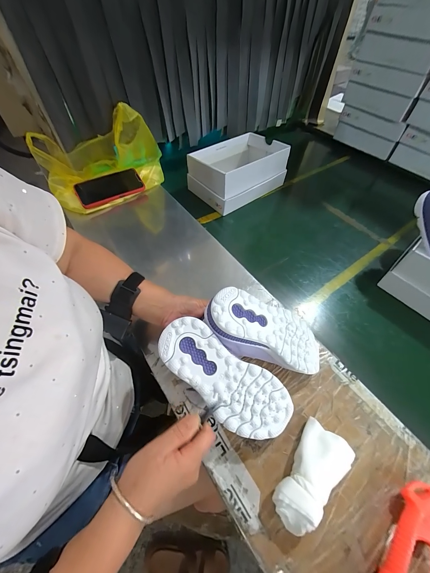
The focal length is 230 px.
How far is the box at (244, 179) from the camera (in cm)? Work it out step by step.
Opposite edges: (187, 185), (290, 149)
Real span ≈ 31.9 cm
Span in the image = √((290 − 187)² + (185 − 149)²) = 109 px
Distance from the camera = focal length × real span / span in the image = 230 × 31.9 / 109 = 67.3 cm
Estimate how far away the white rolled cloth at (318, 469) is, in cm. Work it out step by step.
Opposite edges: (334, 433), (286, 529)
Real span ≈ 13.4 cm
Span in the image = √((334 − 286)² + (529 − 433)²) = 107 px
Distance from the camera = focal length × real span / span in the image = 230 × 13.4 / 107 = 28.8 cm
